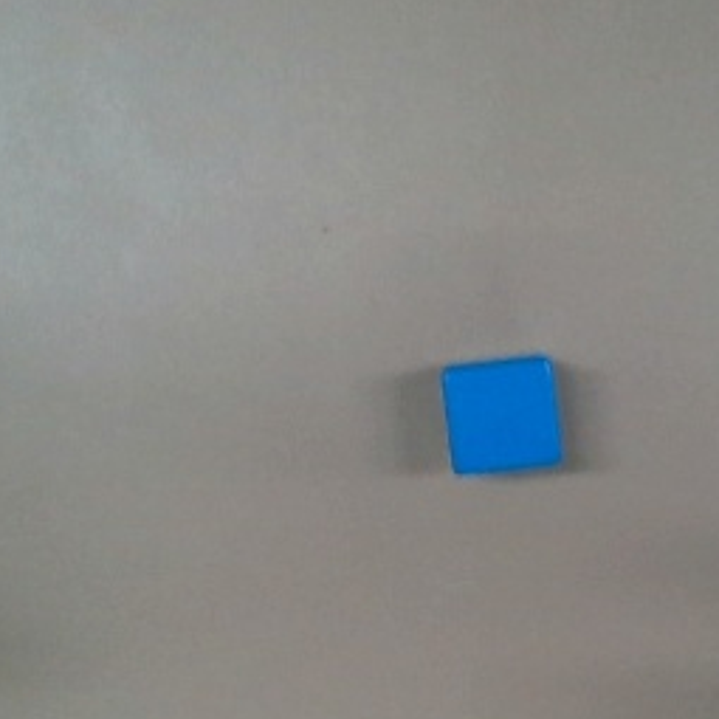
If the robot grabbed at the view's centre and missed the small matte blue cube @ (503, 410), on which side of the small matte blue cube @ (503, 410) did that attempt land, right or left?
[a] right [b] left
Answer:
b
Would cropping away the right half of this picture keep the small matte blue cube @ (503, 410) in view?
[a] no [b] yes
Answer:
a
